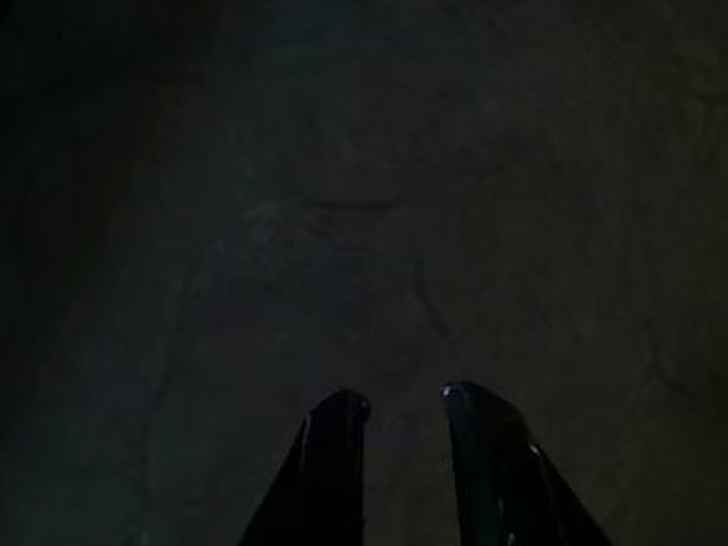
**Question:** Is the point at x=514, y=197 more remote from the camera than the point at x=110, y=514?
**Answer:** Yes.

**Question:** How far does the camera sit from the point at x=270, y=75? Use a full sentence.
**Answer:** The scene depth at the point at x=270, y=75 is 7.5 in.

**Question:** From this vantage point, how far off is the point at x=355, y=341? Use a full sentence.
**Answer:** The camera sees the point at x=355, y=341 at a depth of 8.6 in.

**Question:** What depth would a depth sensor at the camera report for the point at x=204, y=239? Use a full sentence.
**Answer:** From where the picture was taken, the point at x=204, y=239 is about 7.3 in away.

**Question:** Estimate the distance from the camera to the point at x=534, y=101. Use a full sentence.
**Answer:** In this image, the depth of the point at x=534, y=101 is roughly 9.8 in.

